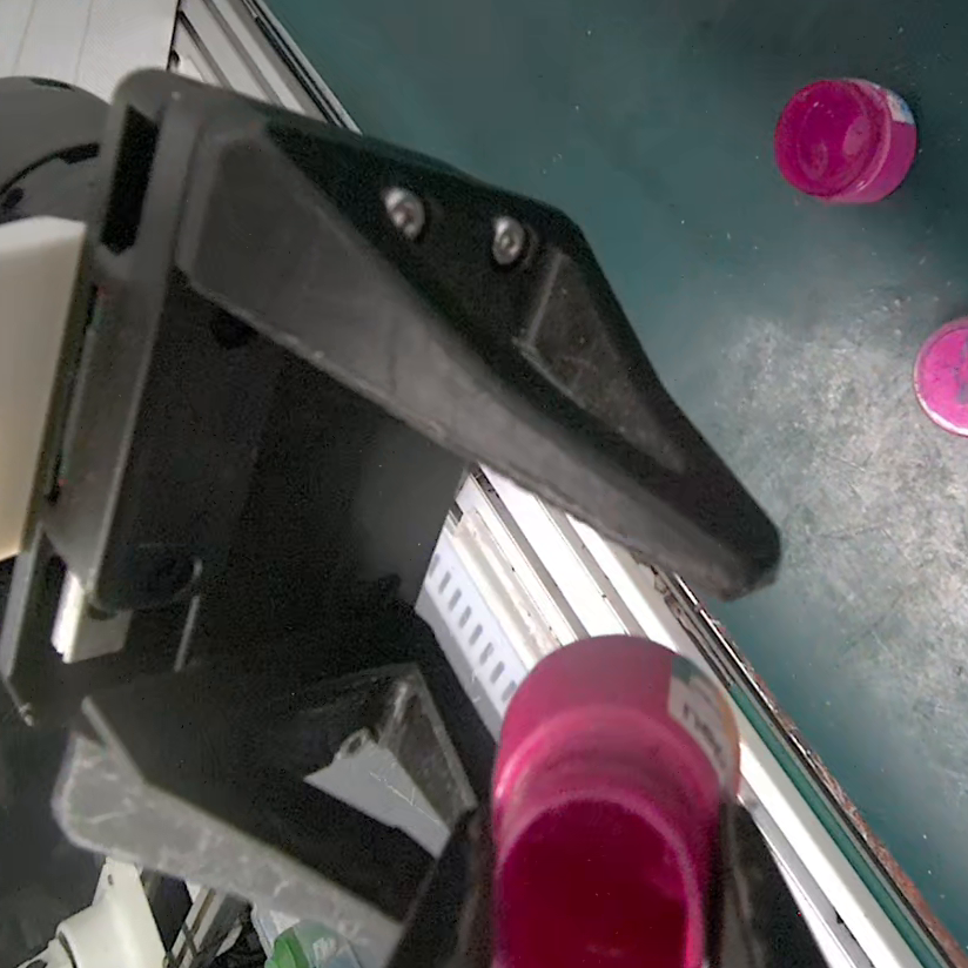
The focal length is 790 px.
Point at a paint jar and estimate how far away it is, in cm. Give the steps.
Pixel: (617, 751)
Edge pixels: (495, 853), (706, 891)
Apparent span = √((706 - 495)² + (891 - 853)²) = 214 px
True span ≈ 2.2 cm
Distance from the camera = focal length × true span / apparent span = 790 × 2.2 / 214 = 8.1 cm
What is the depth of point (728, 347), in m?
0.295
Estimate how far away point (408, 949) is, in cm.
7.5
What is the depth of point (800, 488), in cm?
28.2
